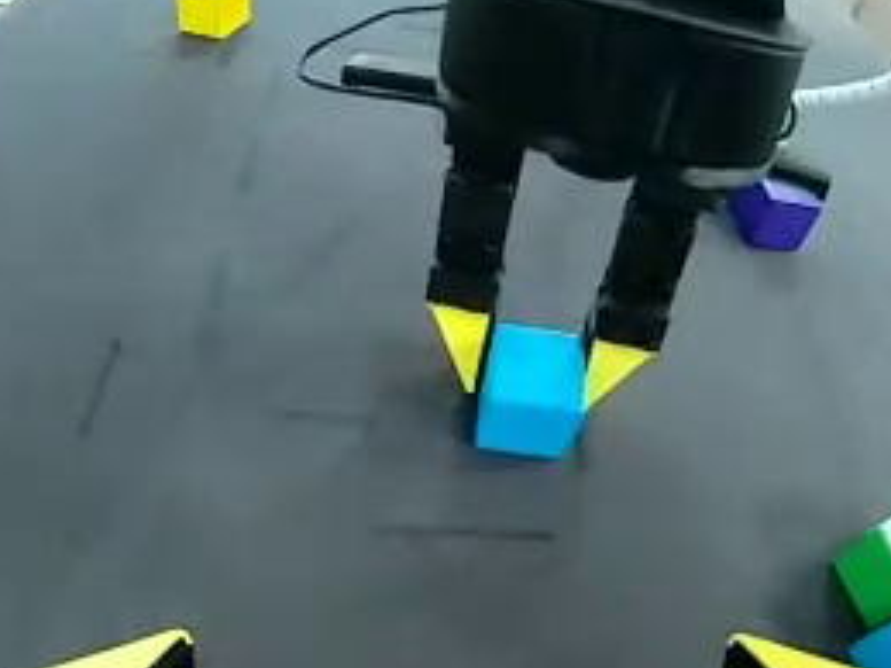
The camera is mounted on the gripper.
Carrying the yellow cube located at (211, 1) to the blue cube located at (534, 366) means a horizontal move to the right in the frame.
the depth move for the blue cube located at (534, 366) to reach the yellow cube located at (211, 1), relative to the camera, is farther
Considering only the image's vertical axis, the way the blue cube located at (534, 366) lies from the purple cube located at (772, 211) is down.
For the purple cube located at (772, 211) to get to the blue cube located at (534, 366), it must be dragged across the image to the left.
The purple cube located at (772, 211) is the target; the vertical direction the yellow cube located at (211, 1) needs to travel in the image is down.
